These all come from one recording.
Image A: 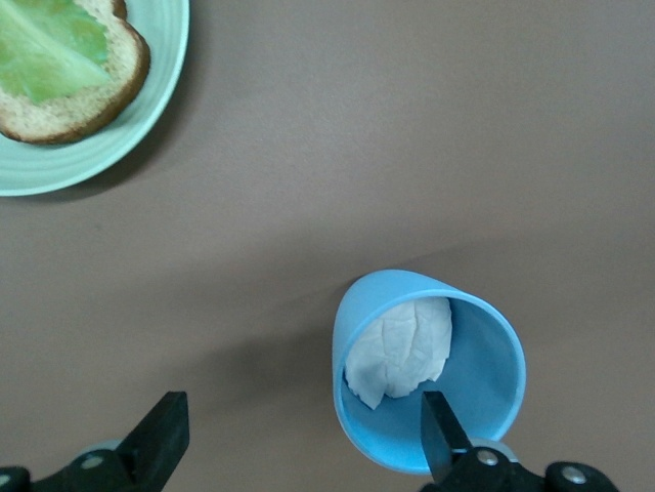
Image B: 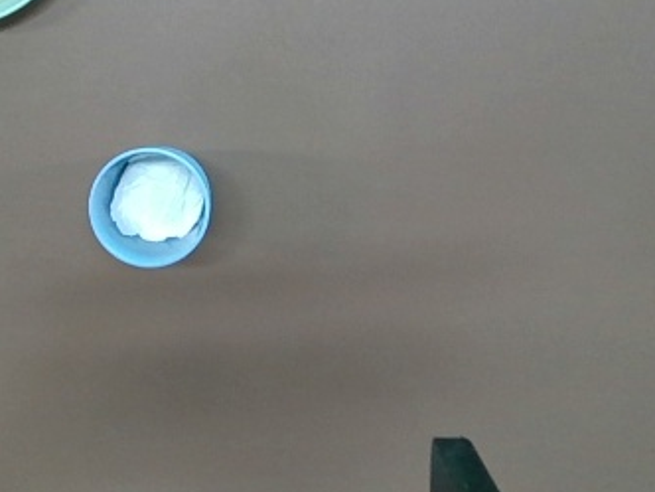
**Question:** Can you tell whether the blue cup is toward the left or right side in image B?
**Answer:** left

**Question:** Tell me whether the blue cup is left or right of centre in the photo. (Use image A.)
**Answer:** right

